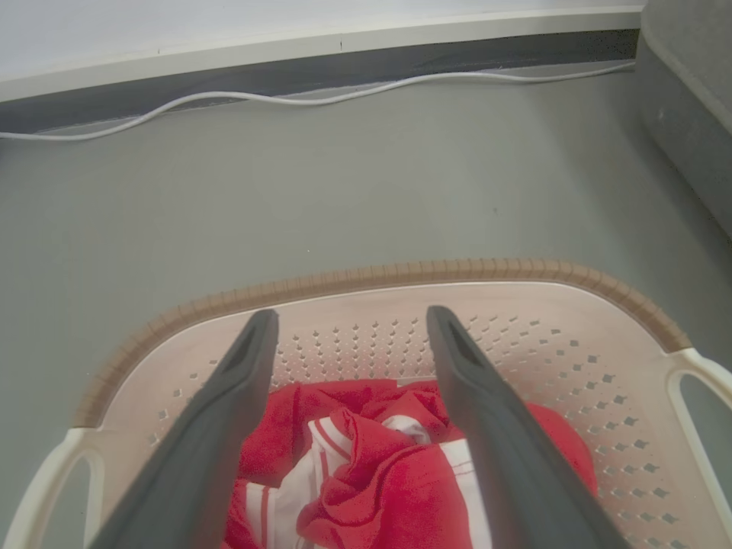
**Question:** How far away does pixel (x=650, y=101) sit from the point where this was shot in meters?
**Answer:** 0.381 m.

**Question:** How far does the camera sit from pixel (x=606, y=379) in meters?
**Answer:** 0.211 m.

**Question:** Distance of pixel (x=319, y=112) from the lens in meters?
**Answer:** 0.457 m.

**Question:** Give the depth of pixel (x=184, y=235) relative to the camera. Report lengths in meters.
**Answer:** 0.377 m.

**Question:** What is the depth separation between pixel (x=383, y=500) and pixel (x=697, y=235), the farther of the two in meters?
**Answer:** 0.194 m.

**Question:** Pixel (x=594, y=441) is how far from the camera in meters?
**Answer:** 0.230 m.

